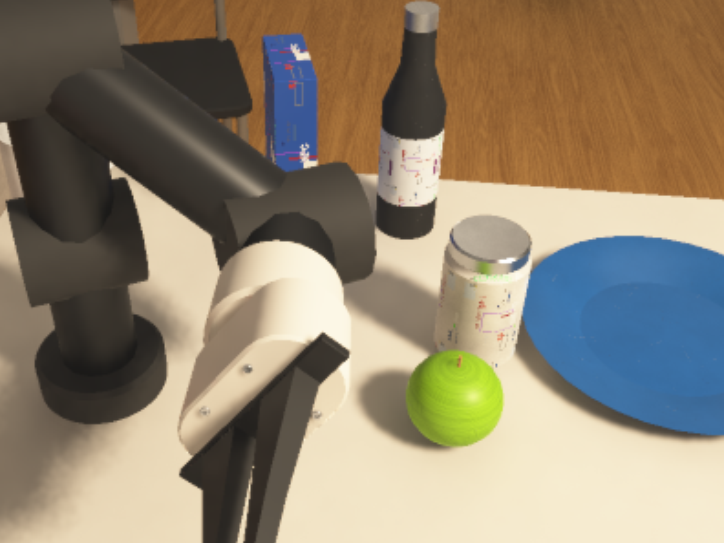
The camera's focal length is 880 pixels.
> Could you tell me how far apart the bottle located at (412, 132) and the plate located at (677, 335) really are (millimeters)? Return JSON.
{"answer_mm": 293}
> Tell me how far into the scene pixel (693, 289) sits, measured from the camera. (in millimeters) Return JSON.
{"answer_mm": 837}
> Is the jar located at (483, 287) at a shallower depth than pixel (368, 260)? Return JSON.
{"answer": false}
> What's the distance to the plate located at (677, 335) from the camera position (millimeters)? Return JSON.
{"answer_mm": 788}
